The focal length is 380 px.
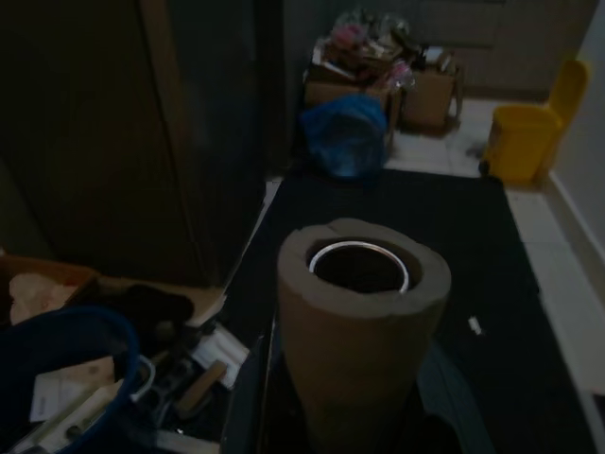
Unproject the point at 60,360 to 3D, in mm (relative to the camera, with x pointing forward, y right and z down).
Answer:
(774, -494, 279)

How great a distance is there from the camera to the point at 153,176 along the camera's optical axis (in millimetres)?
909

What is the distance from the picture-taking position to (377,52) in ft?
5.585

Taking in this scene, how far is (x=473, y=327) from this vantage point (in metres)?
1.036

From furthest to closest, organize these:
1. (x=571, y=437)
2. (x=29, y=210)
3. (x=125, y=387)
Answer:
(x=29, y=210) → (x=571, y=437) → (x=125, y=387)

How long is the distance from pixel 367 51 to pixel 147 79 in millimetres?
1205

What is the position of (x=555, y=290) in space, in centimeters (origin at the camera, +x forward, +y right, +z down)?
(115.2, 75.8, 20.5)

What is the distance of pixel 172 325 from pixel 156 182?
0.366 m

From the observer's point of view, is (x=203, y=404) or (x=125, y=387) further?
(x=203, y=404)

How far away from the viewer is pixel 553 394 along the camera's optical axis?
2.910 ft

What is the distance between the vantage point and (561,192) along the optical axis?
4.637 feet

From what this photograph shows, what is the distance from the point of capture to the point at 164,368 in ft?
2.974

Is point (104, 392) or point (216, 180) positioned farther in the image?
point (216, 180)

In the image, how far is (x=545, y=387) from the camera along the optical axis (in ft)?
2.956

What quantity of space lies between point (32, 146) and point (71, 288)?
359 mm

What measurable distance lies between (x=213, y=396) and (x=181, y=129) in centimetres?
61.1

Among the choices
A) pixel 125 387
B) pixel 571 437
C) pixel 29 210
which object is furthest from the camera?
pixel 29 210

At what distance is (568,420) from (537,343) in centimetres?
19.2

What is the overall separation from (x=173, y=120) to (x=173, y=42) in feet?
0.518

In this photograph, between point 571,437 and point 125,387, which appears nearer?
point 125,387

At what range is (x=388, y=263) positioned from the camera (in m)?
0.075

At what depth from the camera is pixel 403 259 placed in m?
0.074

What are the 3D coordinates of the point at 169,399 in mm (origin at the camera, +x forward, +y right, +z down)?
(855, -300, 395)
